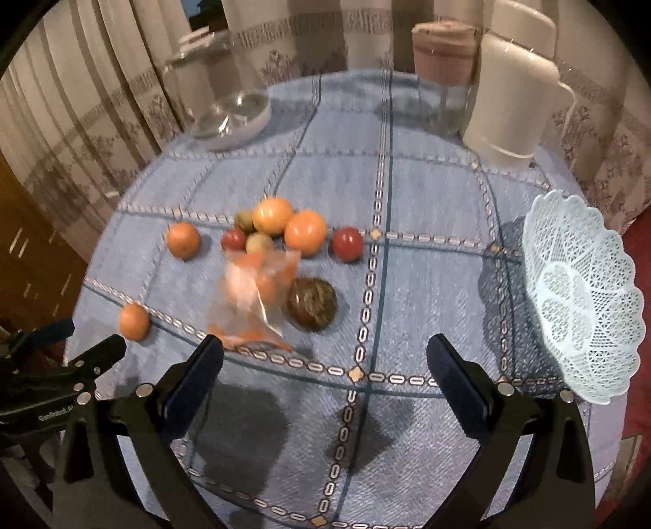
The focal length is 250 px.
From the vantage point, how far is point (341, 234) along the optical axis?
0.214m

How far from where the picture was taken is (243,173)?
0.309m

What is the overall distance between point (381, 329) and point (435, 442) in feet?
0.340

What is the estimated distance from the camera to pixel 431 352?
100mm

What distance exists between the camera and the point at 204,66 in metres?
0.296

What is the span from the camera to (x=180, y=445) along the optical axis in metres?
0.152

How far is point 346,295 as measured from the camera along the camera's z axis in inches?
8.29

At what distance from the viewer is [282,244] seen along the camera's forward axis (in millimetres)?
247

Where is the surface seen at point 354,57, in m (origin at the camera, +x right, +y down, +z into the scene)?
(0.057, -0.371, 0.328)

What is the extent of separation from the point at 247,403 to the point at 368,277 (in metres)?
0.148

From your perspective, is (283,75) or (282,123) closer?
(282,123)

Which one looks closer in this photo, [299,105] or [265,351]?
[265,351]

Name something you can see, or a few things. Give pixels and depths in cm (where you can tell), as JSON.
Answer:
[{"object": "pink lid", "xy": [444, 77], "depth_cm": 21.8}, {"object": "glass jug", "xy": [222, 90]}, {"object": "white lace basket", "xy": [582, 318]}, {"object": "clear plastic bag", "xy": [254, 297]}, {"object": "brown wrinkled fruit", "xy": [312, 308], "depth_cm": 18.7}, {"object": "white thermos jug", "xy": [515, 86]}]

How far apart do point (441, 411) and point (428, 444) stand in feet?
0.091

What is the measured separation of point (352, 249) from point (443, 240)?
9.2 centimetres

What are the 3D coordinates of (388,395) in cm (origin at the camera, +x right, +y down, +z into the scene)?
(4.9, 9.6, 16.5)

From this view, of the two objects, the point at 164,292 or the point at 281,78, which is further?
the point at 281,78

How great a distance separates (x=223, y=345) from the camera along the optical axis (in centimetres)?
20.1
